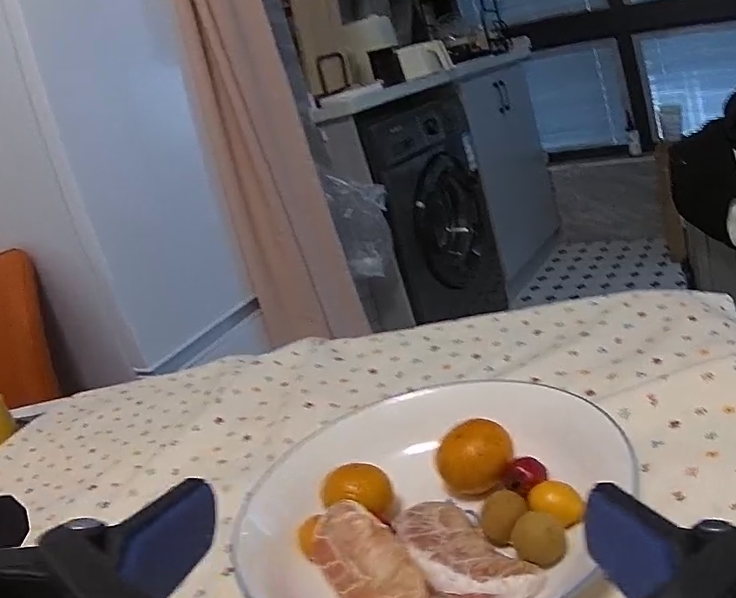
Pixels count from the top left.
In terms of distance to the camera, which is greater: the surface at (236,35) or the plate @ (588,430)?

the surface at (236,35)

Along the viewing direction, how far away is the surface at (362,522)? (Unit: centimetres) A rough figure will do.

approximately 30 cm

How distant is the plate @ (588,430) from the surface at (556,296)? (Unit: centimetres) A rough figure will do.

approximately 211 cm

Estimate depth: the surface at (556,296). (Unit: centimetres) A rough figure will do.

approximately 235 cm

Work out how far the surface at (501,273) is from the surface at (258,35). (Unit: centimetres) A rough figure will do.

approximately 132 cm

Give the depth of the surface at (455,177) relative to the camera. (Unit: centimetres) A rough figure will do.

approximately 206 cm

